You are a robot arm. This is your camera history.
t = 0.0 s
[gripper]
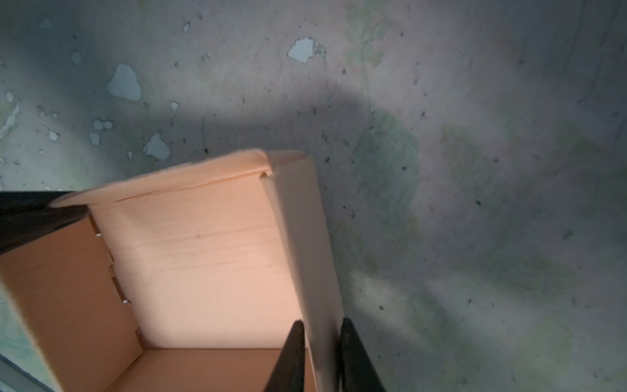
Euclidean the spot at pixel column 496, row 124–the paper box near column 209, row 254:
15.3 cm
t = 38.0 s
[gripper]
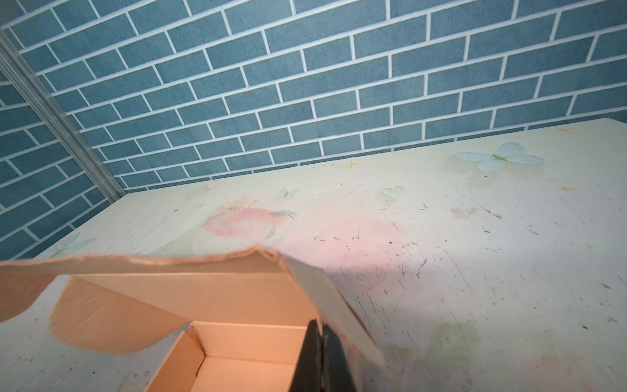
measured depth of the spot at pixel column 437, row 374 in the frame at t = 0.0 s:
12.6 cm
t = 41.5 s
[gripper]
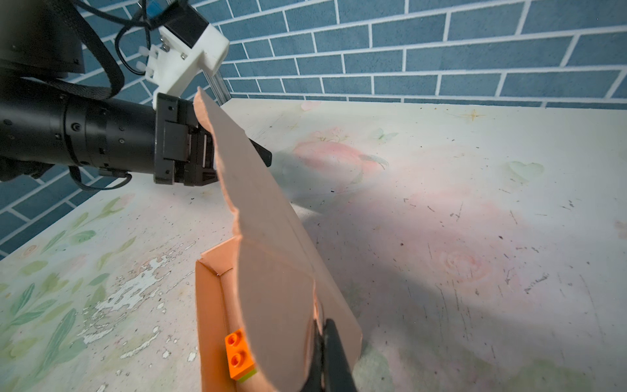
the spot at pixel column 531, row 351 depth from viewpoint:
16.3 cm
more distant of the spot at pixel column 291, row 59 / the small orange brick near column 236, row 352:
the spot at pixel column 291, row 59
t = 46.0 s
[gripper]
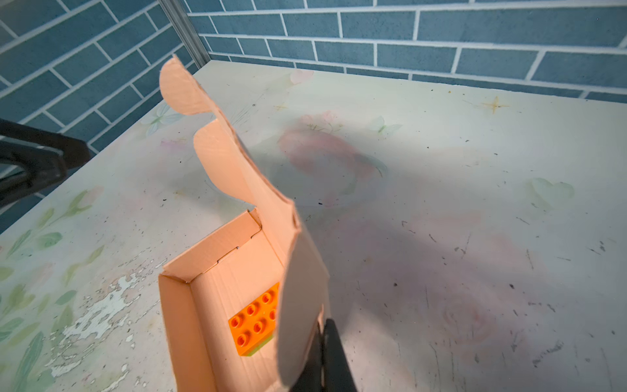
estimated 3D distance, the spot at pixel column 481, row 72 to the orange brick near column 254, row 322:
42.3 cm
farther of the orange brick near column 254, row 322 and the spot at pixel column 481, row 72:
the spot at pixel column 481, row 72
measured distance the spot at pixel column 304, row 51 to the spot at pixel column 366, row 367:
50.3 cm
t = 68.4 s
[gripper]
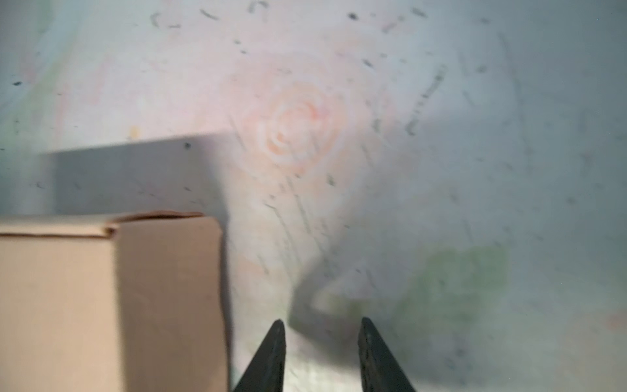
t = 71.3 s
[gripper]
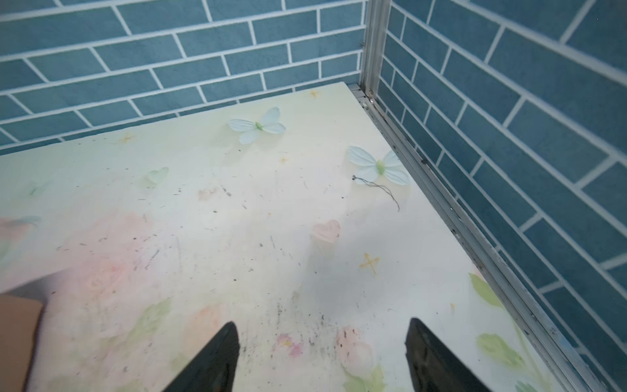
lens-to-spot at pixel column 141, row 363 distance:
22.4 cm
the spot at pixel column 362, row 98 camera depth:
50.8 cm
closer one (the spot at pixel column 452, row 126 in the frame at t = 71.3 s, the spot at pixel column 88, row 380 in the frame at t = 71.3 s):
the spot at pixel column 88, row 380 in the frame at t = 71.3 s
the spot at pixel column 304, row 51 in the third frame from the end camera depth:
45.2 cm
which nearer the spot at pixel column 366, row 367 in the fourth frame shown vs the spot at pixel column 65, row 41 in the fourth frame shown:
the spot at pixel column 366, row 367 in the fourth frame shown
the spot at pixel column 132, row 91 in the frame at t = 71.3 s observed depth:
41.0 cm
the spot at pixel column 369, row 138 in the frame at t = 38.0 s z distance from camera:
48.2 cm
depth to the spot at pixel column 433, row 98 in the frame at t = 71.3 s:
36.5 cm
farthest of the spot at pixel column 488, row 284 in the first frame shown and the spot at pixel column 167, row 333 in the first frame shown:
the spot at pixel column 167, row 333 in the first frame shown
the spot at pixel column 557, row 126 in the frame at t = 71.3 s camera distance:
21.8 cm
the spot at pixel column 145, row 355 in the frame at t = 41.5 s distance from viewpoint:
22.4 cm
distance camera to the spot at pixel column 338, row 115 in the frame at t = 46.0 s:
36.1 cm
